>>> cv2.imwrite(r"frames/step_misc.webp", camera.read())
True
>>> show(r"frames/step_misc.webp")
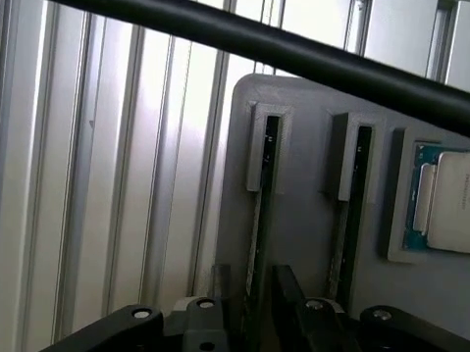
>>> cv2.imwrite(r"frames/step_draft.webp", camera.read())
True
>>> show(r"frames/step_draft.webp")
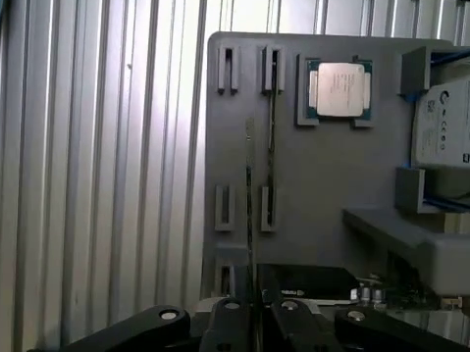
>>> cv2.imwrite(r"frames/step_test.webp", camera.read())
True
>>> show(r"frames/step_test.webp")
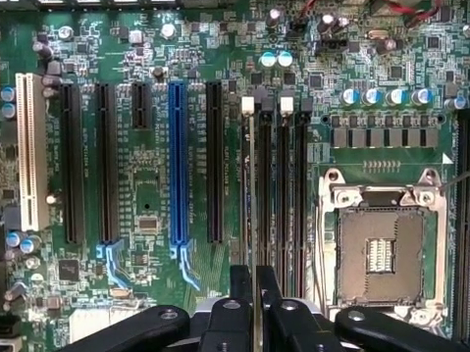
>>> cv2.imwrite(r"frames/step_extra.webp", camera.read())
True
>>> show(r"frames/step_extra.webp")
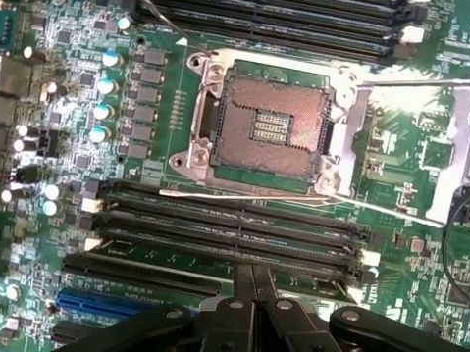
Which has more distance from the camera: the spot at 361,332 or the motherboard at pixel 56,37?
The motherboard at pixel 56,37.
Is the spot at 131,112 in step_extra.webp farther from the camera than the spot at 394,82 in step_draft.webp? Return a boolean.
False
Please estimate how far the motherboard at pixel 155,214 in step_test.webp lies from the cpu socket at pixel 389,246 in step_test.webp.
Approximately 0.138 m.
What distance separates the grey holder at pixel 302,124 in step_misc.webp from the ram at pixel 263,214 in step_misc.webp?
Approximately 0.043 m.
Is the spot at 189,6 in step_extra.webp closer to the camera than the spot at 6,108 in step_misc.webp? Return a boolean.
False
